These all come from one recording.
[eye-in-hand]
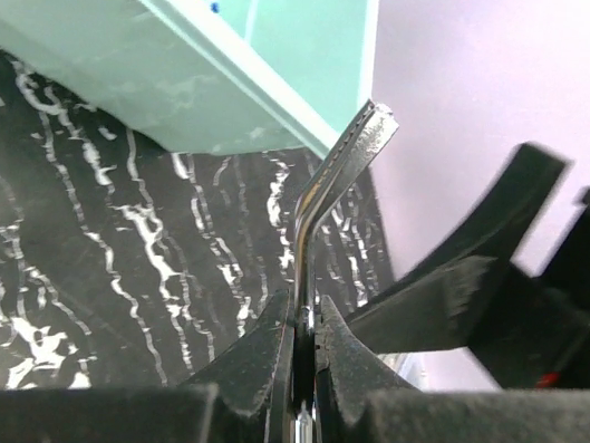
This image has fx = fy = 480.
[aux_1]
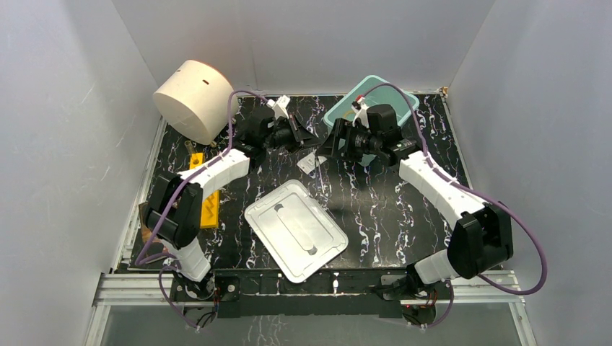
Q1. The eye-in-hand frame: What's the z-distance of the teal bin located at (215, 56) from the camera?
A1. 204 mm.

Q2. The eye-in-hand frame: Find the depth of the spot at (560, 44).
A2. 547 mm.

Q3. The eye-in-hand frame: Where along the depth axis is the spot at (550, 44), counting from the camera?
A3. 551 mm.

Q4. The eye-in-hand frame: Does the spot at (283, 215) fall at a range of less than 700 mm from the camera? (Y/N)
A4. Y.

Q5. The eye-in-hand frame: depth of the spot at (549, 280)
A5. 198 mm.

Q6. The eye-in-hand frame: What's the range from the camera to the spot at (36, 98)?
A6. 283 mm.

